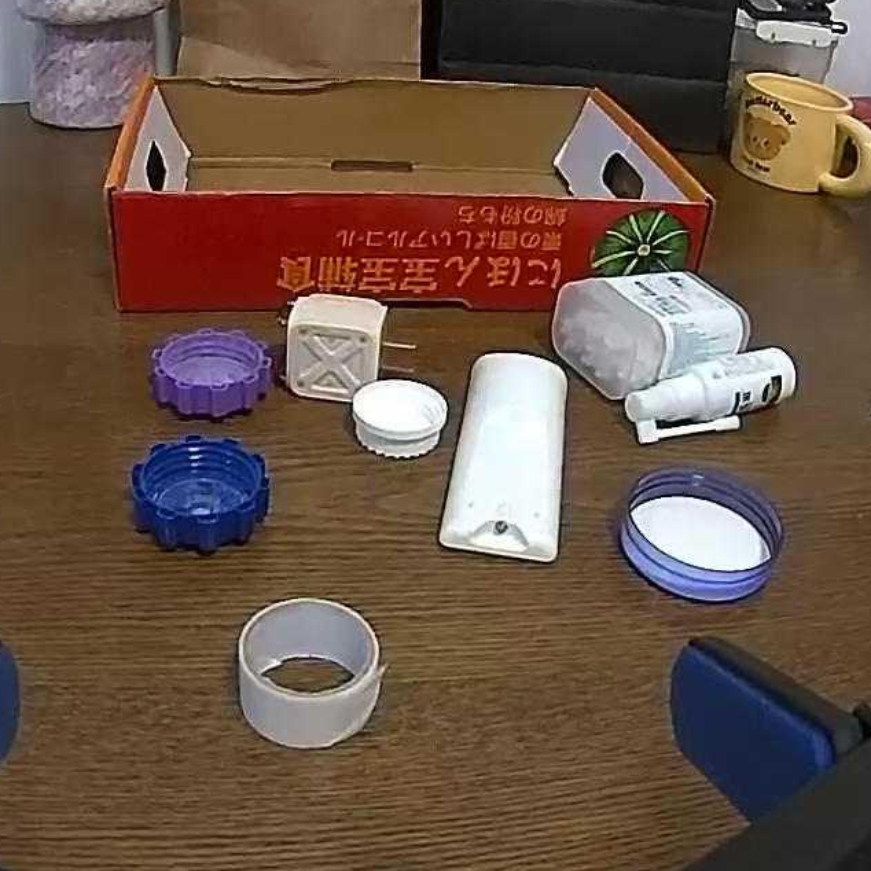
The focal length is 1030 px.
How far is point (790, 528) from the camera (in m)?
0.416
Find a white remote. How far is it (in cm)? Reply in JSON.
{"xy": [506, 467], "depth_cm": 41.9}
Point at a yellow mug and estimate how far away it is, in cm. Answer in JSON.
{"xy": [794, 131], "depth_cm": 75.5}
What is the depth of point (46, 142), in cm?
78.0
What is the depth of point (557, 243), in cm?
54.3
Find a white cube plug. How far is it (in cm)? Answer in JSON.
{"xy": [337, 344], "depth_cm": 46.6}
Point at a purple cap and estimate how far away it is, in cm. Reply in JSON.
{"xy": [213, 371], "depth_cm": 46.7}
